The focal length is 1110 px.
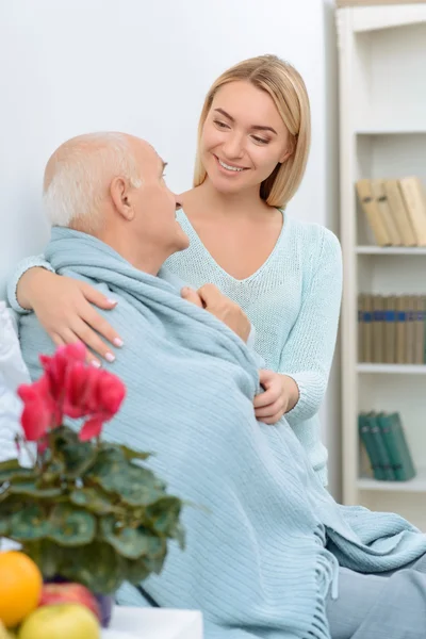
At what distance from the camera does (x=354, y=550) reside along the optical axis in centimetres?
196

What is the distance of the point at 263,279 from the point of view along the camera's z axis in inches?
93.8

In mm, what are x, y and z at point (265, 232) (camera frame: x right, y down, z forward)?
(116, -192, 2459)

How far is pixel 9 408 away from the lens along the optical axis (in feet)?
5.70

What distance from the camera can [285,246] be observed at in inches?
96.0

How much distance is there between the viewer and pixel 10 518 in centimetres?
114

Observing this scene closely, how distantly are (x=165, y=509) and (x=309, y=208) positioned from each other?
107 inches

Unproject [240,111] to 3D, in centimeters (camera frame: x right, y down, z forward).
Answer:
(6, -43, 228)

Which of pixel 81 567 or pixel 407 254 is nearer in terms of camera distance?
pixel 81 567

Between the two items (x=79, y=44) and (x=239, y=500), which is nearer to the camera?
(x=239, y=500)

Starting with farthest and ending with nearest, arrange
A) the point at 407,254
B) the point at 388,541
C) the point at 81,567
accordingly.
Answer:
the point at 407,254 > the point at 388,541 > the point at 81,567

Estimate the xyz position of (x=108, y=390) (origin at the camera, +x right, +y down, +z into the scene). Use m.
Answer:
(-0.10, 0.07, 1.11)

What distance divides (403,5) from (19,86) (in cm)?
249

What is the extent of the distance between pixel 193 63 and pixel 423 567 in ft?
4.76

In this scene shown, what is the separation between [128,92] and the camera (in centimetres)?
239

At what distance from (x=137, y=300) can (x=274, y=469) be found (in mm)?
354

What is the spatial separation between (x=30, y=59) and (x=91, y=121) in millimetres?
268

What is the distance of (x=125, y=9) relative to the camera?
2.37 meters

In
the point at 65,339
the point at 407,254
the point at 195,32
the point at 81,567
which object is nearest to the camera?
the point at 81,567

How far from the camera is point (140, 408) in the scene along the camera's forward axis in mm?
1705

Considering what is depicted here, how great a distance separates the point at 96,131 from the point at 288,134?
44cm

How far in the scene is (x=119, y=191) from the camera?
186cm

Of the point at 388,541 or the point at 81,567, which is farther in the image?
the point at 388,541
